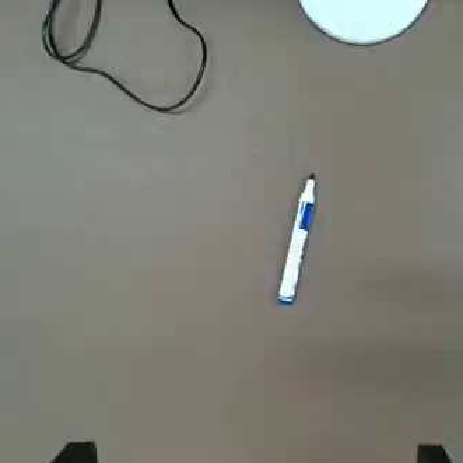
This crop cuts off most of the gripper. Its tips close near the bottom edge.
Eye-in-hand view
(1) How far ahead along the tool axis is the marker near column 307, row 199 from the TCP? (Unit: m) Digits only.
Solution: 0.407
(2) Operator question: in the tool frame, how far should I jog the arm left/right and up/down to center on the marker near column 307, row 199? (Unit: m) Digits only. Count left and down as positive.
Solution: -0.019, -0.078
